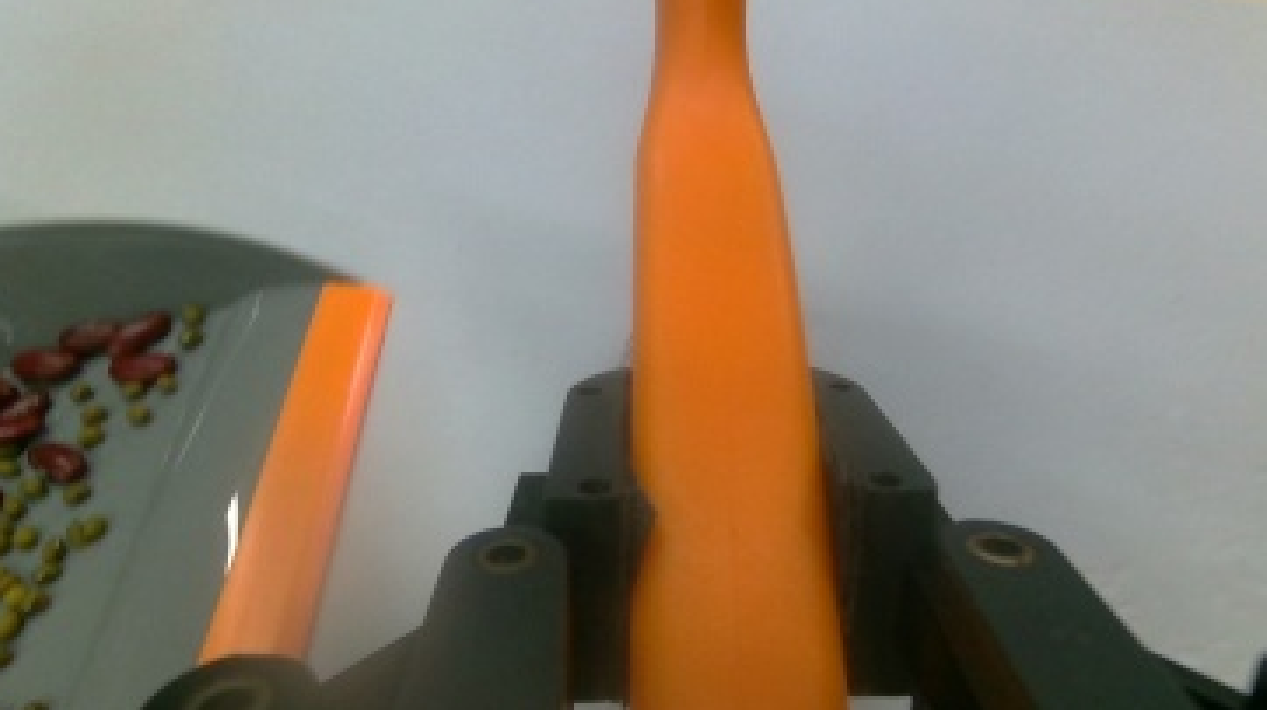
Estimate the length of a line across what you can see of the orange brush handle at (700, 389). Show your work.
Actual size ≈ 2.2 cm
Endpoints: (634, 392), (809, 386)
Apparent size = sqrt((809 - 634)^2 + (392 - 386)^2) = 175 px
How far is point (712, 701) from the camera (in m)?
0.073
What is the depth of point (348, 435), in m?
0.176
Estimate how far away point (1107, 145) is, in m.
0.226
